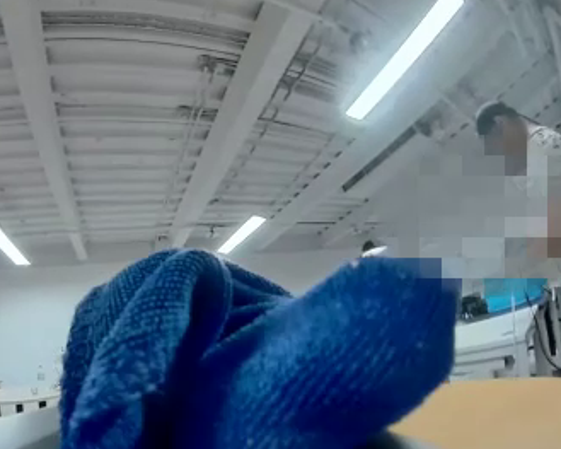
How much deeper does pixel <55, 238> sit in the image than pixel <4, 115>? -> Depth difference is 5.0 feet.
So how far away from us is pixel <193, 210> in this picture? -> Close to 9.5 feet.
How far into the scene is pixel <297, 96>, counting from the camera? -> The camera is 7.7 feet from pixel <297, 96>.
How far from the camera would you say pixel <323, 70> is? -> Its depth is about 7.1 feet.
Find the real distance, not the image one, between pixel <4, 115> and pixel <0, 367>. -> They're about 10.7 feet apart.
